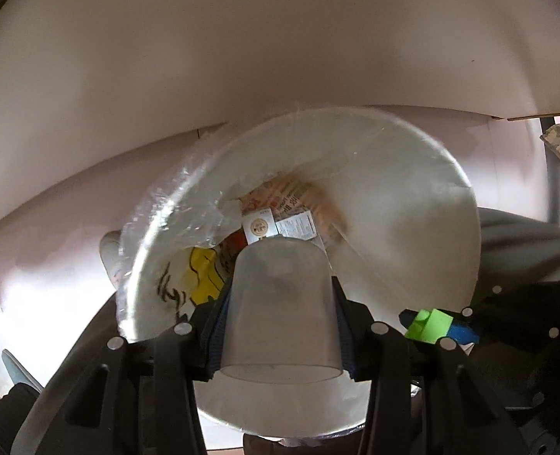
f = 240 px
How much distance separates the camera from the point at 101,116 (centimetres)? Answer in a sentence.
In this image, the depth of the point at 101,116 is roughly 25.2 cm.
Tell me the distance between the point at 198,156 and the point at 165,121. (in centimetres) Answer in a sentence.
The distance of the point at 198,156 from the point at 165,121 is about 26.7 cm.
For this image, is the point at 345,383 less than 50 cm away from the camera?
Yes
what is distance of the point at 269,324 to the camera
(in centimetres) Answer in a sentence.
The distance from the camera to the point at 269,324 is 7.5 cm.
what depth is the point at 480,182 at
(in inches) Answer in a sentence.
The distance between the lens and the point at 480,182 is 18.4 in.
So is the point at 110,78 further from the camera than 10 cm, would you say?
Yes
